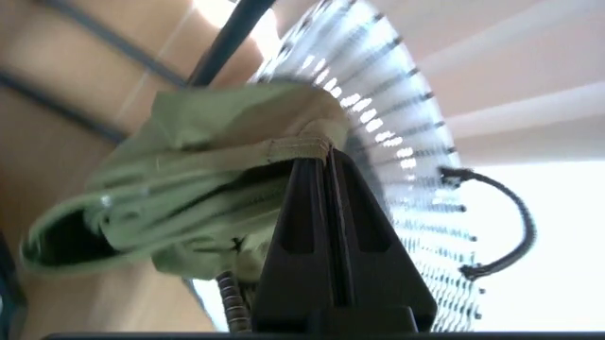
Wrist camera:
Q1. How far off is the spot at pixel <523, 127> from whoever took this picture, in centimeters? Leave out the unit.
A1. 64.3

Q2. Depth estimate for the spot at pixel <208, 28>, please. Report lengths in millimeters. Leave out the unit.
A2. 653

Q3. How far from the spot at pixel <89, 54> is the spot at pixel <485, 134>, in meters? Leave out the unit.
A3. 0.850

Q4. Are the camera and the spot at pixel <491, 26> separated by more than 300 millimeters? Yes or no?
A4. Yes

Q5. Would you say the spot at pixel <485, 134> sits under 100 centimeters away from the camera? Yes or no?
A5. Yes

